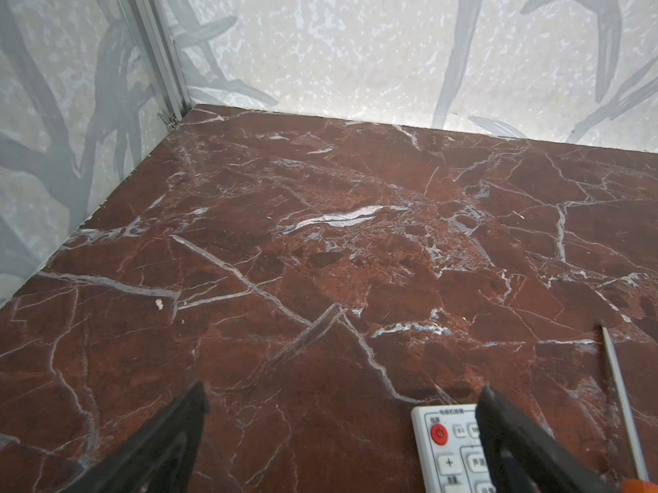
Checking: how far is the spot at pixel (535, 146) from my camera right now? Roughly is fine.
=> ~359 mm
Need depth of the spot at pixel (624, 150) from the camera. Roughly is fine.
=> ~366 mm
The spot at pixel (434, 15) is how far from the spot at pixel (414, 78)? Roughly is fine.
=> ~66 mm
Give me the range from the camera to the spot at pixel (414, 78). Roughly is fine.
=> ~377 mm
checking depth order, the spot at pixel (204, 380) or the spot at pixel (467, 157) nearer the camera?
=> the spot at pixel (204, 380)
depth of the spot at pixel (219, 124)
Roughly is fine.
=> ~362 mm
